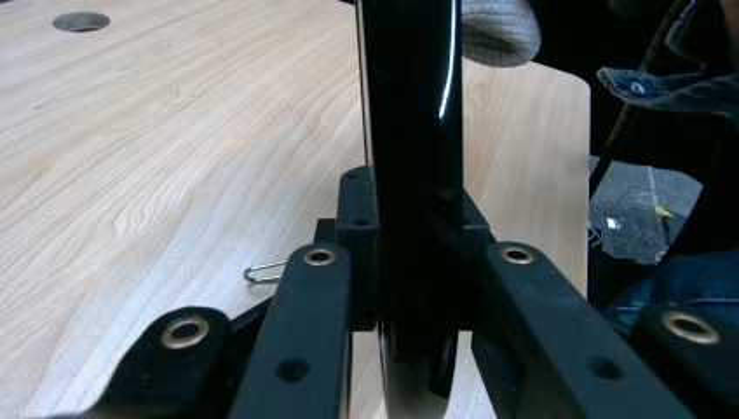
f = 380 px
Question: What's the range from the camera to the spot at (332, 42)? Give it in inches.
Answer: 16.9 inches

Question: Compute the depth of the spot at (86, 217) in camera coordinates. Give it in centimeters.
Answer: 22.8 centimeters

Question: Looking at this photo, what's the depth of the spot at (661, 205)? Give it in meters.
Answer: 1.278 meters

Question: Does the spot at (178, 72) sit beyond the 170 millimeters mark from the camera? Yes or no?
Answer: yes

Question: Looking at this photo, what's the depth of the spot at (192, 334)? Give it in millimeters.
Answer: 61 millimeters

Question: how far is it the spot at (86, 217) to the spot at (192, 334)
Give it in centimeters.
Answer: 22.0 centimeters

